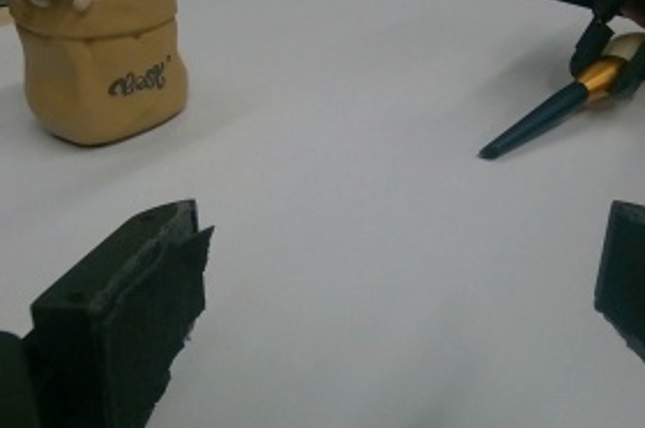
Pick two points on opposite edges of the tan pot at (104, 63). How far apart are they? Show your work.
Physical span: about 7.4 cm
Edges: (27, 65), (176, 36)
Apparent span = sqrt((176 - 27)^2 + (65 - 36)^2) = 152 px
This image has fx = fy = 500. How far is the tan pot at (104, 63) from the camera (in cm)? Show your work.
Distance from the camera = focal length * physical span / apparent span = 500 * 7.4 / 152 = 24.3 cm
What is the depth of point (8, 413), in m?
0.050
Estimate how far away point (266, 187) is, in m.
0.257
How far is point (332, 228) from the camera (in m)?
0.237
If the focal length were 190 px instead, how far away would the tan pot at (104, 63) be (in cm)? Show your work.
Distance from the camera = focal length * physical span / apparent span = 190 * 7.4 / 152 = 9.2 cm
